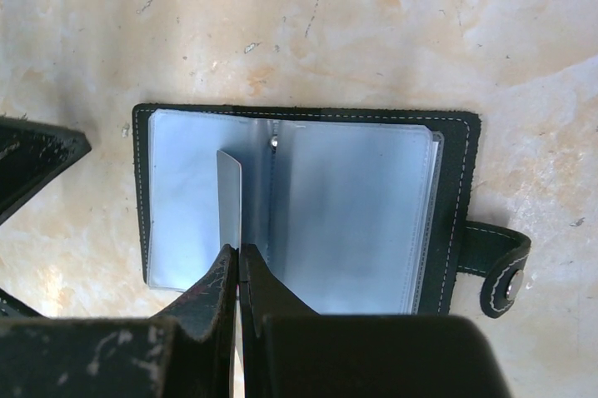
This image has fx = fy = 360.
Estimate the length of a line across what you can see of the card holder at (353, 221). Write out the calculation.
Real span ≈ 16.0 cm
Edges: (138, 206), (466, 214)
Span in the image = √((466 - 138)² + (214 - 206)²) = 328 px
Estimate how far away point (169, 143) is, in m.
0.182
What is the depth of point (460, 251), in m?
0.140
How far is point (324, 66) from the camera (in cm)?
14.9
